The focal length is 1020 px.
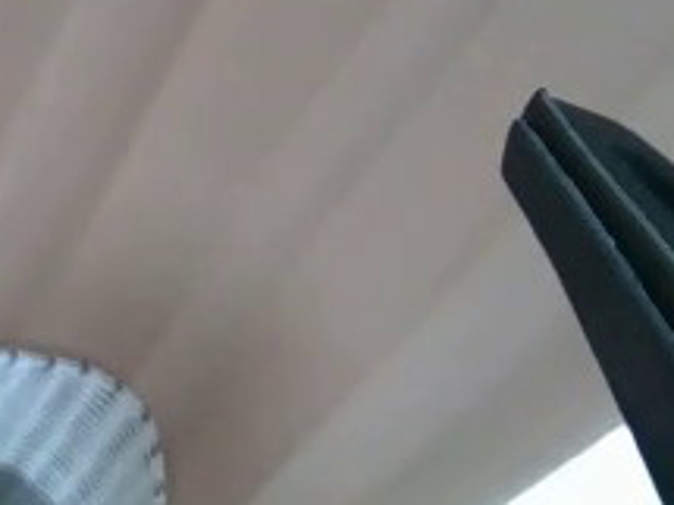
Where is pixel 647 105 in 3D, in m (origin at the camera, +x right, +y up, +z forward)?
(0.221, 0.111, 0.825)

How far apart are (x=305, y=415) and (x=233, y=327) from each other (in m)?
0.180

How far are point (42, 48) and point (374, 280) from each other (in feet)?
1.295

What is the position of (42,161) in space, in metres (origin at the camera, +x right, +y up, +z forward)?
(-0.231, 0.071, 0.785)

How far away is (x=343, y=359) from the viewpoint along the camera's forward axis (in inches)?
41.62

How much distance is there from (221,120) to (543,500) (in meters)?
0.530

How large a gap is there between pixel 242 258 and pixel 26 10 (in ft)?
1.060

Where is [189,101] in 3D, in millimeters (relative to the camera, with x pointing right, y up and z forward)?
(-109, 112, 764)

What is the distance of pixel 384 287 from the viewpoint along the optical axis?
0.974m

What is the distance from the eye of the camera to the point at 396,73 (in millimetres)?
773

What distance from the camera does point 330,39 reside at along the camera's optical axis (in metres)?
0.740

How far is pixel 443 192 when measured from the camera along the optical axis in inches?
34.82

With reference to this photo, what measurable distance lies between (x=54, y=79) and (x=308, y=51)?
0.608 feet

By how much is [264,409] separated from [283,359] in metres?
0.089

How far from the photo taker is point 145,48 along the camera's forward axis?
0.720 meters

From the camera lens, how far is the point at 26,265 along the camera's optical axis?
0.873 m

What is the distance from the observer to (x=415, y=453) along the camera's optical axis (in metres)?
1.121

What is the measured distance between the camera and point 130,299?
0.935 m

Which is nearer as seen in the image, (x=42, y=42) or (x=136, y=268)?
(x=42, y=42)
